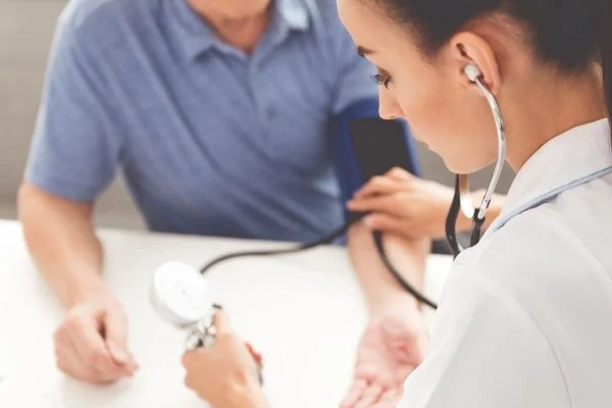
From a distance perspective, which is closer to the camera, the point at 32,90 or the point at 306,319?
the point at 306,319

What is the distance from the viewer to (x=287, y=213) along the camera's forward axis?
46.7 inches

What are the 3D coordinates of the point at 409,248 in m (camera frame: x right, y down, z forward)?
(0.13, 0.05, 1.04)

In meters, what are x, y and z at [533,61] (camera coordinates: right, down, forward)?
(0.14, -0.09, 0.53)

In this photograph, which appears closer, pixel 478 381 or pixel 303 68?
pixel 478 381

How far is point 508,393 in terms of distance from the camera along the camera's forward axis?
0.52 meters

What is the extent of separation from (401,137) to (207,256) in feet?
0.93

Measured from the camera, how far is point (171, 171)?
42.7 inches

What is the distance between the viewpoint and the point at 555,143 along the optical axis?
21.8 inches

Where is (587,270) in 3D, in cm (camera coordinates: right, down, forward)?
(16, 4, 49)

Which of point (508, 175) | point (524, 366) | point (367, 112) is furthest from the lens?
point (508, 175)

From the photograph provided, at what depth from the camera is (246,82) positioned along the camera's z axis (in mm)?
1061

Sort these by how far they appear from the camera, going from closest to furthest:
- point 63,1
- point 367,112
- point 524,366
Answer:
point 524,366 → point 367,112 → point 63,1

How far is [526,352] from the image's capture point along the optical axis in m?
0.50

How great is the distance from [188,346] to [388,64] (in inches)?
15.3

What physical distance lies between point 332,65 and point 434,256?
0.27 metres

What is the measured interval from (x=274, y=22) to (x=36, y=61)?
2.88 feet

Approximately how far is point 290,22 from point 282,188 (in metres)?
0.23

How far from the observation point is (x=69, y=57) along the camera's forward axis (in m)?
1.01

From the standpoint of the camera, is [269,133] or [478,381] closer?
[478,381]

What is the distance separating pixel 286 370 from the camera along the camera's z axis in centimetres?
87

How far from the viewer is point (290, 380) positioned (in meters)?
0.86

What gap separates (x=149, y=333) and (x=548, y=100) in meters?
0.53
